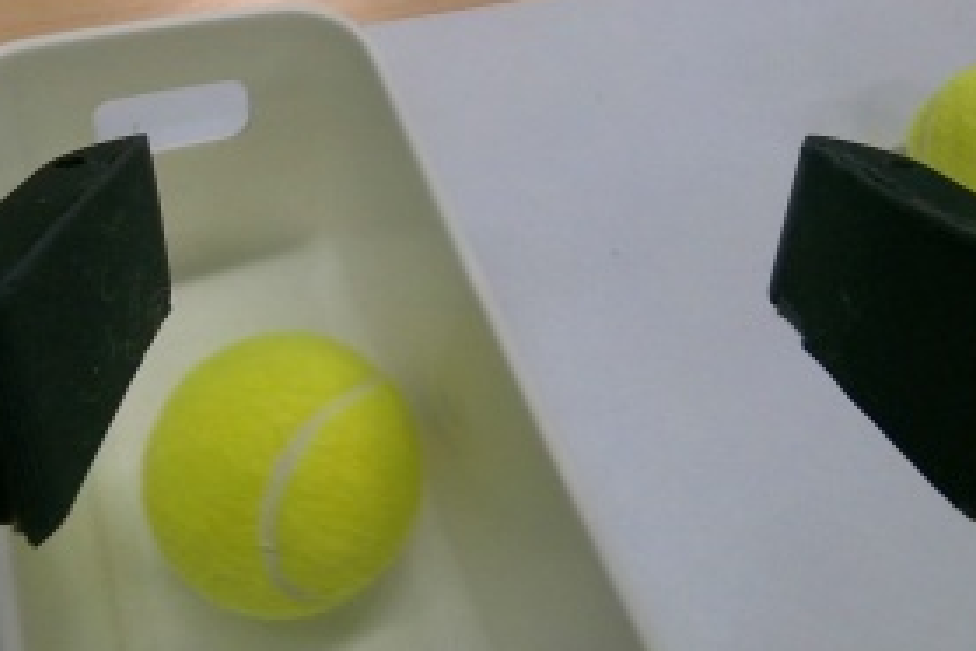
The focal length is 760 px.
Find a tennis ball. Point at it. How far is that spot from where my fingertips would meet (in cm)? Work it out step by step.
Where the fingertips would meet: at (456, 212), depth: about 10.8 cm
Tennis ball: at (281, 449), depth: about 16.2 cm
Ahead = object depth - fingertip depth = 16.2 - 10.8 = 5.4 cm
Right of the fingertips: about -3.5 cm
Down from the fingertips: about 4.8 cm
Total distance = sqrt(ahead^2 + right^2 + down^2) = sqrt(5.4^2 + (-3.5)^2 + 4.8^2) = 8.0 cm
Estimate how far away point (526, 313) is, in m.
0.266
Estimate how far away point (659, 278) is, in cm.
28.1
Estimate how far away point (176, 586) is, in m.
0.203
